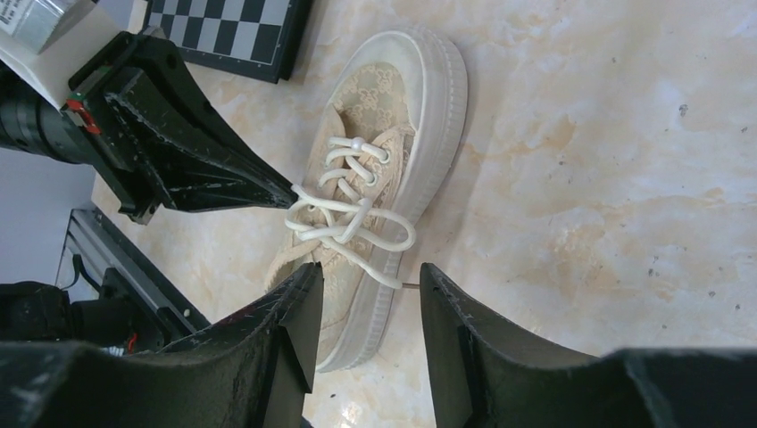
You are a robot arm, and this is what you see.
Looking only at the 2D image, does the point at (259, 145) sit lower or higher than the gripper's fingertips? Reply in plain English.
In the 2D image, the point at (259, 145) appears higher than the gripper's fingertips.
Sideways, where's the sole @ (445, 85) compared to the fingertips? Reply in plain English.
With respect to the gripper tips, the lateral displacement of the sole @ (445, 85) is 4.5 centimetres right.
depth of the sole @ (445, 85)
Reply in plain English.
The sole @ (445, 85) has a depth from the camera of 23.4 centimetres.
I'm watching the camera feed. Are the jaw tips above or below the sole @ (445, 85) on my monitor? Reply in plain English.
In the photo, the jaw tips are below the sole @ (445, 85).
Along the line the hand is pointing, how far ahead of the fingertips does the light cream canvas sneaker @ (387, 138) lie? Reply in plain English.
Ignoring sideways offset, the light cream canvas sneaker @ (387, 138) is ahead of the fingertips along the approach axis by 10.7 centimetres.
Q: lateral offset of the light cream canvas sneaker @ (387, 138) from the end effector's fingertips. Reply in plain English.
The left/right gap between the gripper fingers and the light cream canvas sneaker @ (387, 138) measures 1.0 centimetres right.
